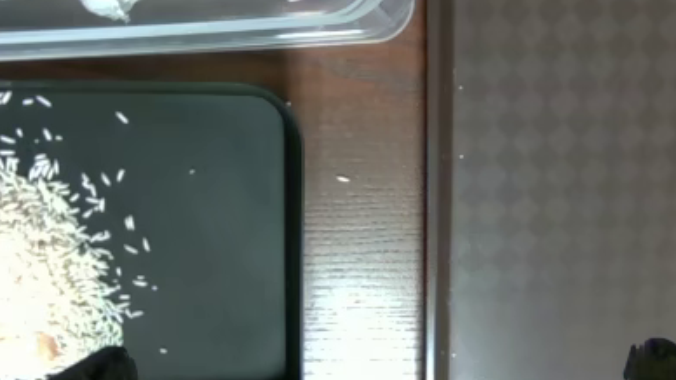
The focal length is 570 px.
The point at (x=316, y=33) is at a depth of 25.1 centimeters.
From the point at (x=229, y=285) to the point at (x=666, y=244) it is 22.8 centimeters.
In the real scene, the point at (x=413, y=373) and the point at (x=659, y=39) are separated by 21.0 centimeters, point to point.
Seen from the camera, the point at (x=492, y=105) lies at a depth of 26.5 centimeters.
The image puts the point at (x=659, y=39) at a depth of 25.9 centimeters.
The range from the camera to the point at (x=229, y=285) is 28.3 centimeters.
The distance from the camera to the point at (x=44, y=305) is 28.1 centimeters.
